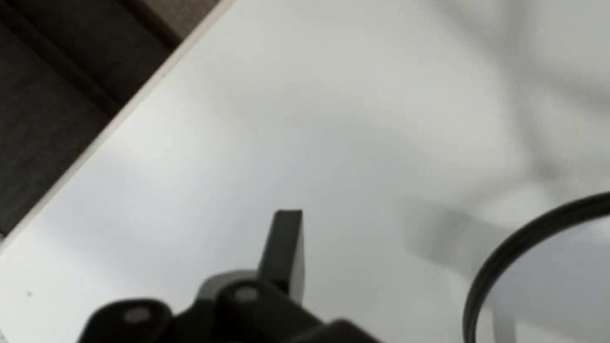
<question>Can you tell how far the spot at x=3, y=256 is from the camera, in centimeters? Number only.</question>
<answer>27.0</answer>
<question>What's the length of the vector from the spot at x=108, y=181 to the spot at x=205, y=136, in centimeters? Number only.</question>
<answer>4.8</answer>
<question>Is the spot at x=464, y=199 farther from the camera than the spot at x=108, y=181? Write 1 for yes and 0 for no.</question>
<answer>0</answer>
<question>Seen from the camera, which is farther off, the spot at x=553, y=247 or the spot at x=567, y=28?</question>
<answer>spot at x=553, y=247</answer>
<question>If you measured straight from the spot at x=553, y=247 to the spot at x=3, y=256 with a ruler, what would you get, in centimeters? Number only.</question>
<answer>22.2</answer>
